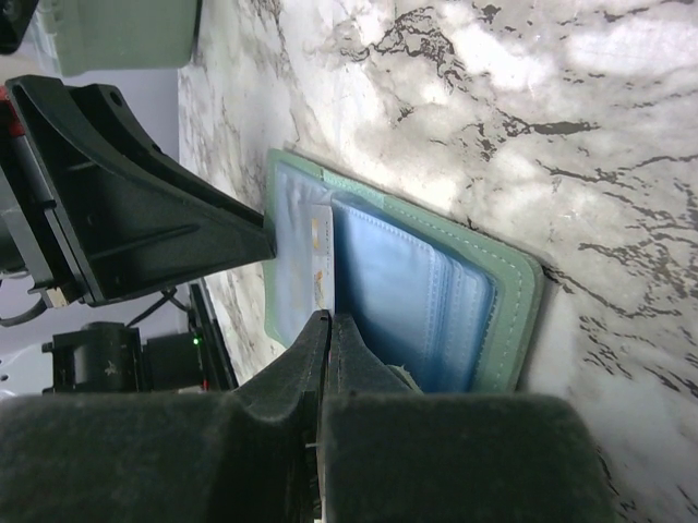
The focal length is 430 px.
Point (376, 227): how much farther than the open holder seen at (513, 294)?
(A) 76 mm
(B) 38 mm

(B)

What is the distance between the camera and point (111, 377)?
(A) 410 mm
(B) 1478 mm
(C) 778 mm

(A)

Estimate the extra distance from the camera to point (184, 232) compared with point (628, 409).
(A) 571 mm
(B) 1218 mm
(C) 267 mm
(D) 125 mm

(D)

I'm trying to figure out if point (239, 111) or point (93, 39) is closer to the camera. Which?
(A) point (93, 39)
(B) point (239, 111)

(B)

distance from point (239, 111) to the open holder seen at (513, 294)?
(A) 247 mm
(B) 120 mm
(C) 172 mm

(A)

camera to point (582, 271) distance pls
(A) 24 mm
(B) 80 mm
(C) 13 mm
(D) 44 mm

(B)

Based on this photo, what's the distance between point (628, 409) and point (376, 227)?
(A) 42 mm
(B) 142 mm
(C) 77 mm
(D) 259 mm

(C)

